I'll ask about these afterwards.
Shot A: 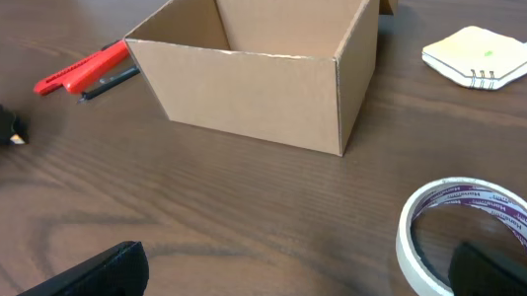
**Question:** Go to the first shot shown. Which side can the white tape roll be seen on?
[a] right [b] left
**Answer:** [a] right

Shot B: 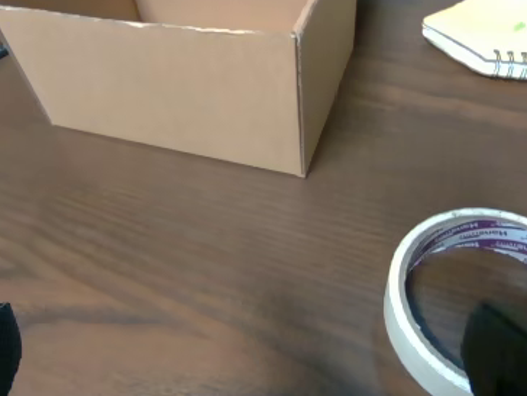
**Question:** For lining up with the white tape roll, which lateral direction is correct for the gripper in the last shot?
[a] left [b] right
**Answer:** [b] right

